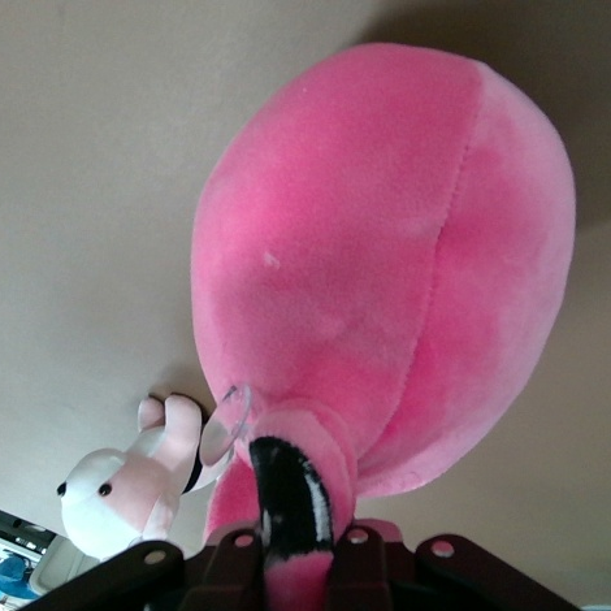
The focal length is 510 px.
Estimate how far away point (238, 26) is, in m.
0.240
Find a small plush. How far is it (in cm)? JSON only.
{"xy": [121, 494], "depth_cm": 48.0}
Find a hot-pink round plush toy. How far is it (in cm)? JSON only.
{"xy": [384, 237], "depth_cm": 12.4}
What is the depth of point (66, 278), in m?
0.449
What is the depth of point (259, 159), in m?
0.138
